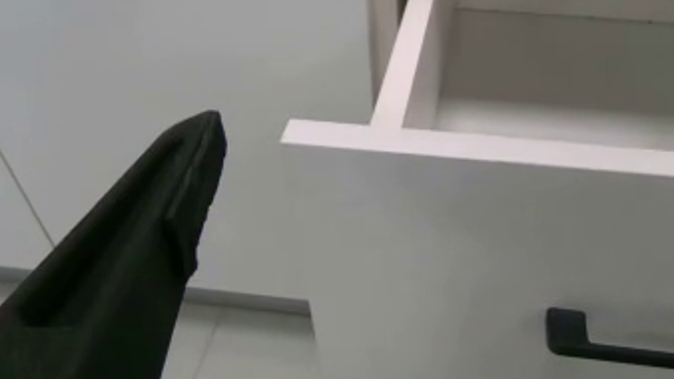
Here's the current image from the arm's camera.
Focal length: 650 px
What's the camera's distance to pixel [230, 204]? approximately 67.1 centimetres
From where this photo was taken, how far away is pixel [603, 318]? approximately 33.8 centimetres
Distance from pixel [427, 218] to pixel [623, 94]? approximately 36.3 centimetres
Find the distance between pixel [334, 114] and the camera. approximately 56.3 centimetres
